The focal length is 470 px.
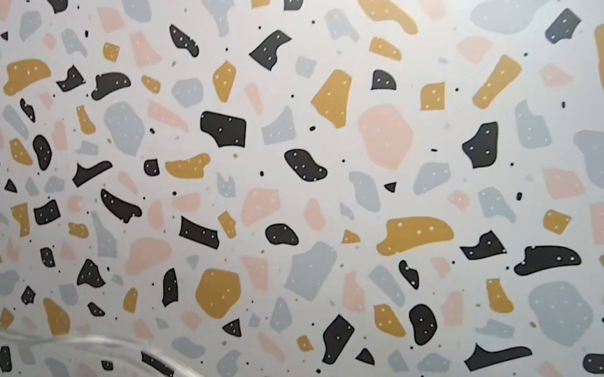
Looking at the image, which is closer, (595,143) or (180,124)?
(595,143)

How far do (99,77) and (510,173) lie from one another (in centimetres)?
46.2

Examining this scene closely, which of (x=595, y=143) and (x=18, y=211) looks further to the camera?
(x=18, y=211)

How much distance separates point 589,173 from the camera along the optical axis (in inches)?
17.87

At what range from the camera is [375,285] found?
524 mm

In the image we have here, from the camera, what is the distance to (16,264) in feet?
2.082

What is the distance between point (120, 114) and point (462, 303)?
431mm

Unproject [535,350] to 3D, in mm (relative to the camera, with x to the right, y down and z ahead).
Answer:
(231, 150, 501)

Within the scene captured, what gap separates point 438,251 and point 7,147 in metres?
0.550

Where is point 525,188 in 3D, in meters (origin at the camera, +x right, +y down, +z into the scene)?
(0.211, -0.002, 0.469)

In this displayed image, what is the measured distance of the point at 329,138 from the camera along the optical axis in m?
0.499

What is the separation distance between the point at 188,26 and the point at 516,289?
0.426m

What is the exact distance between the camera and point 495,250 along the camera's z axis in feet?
1.599

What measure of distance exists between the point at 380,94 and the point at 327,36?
0.255 feet

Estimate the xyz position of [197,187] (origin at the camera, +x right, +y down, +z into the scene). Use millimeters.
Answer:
(-126, -2, 547)

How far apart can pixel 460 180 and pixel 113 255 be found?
42.5 centimetres

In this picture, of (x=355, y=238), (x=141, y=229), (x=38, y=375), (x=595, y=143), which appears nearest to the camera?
(x=595, y=143)

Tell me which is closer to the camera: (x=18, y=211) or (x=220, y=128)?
(x=220, y=128)

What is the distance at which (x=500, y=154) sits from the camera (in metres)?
0.467

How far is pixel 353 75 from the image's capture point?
48.1 cm

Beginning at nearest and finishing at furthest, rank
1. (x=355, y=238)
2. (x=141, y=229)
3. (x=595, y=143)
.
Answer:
(x=595, y=143) → (x=355, y=238) → (x=141, y=229)

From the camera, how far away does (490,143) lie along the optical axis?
1.531ft

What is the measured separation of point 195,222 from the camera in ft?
1.829
